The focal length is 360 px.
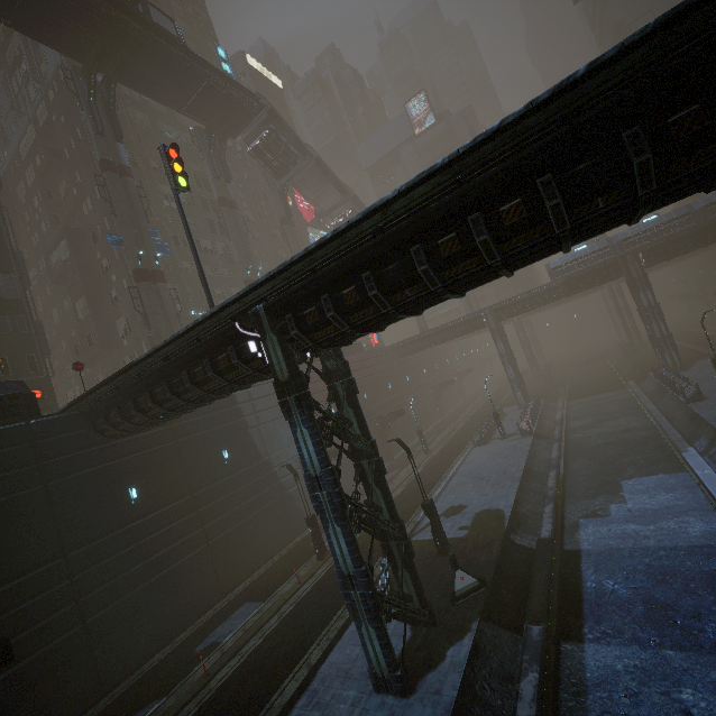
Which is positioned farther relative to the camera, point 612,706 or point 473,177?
point 612,706

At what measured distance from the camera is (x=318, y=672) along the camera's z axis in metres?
12.1

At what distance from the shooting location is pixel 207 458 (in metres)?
21.9

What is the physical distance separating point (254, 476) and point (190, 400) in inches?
469

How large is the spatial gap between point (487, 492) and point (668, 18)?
845 inches

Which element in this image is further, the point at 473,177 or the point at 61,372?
the point at 61,372

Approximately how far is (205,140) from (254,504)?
35.3 meters

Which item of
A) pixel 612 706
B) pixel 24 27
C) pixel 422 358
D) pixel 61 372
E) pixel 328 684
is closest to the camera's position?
pixel 612 706

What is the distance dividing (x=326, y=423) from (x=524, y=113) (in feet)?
31.9

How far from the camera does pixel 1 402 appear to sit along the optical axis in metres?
15.5

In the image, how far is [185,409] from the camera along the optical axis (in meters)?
15.0

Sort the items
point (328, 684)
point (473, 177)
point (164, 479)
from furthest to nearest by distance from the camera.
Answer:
1. point (164, 479)
2. point (328, 684)
3. point (473, 177)

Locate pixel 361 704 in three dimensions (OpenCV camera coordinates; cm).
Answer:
(12, 999, 1039)

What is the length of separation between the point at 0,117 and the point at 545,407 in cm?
6930

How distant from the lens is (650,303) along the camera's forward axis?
35.6 metres

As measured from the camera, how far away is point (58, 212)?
38555mm

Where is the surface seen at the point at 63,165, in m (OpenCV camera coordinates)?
(-30.80, -20.17, 37.55)

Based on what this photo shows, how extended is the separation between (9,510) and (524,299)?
137ft

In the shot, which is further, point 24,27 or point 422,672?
point 24,27

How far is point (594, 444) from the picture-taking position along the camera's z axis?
85.9ft

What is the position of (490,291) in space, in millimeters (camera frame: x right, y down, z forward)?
(23221, -11717, 62637)

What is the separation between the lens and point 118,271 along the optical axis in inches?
1262

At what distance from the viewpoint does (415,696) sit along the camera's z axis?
32.9 ft
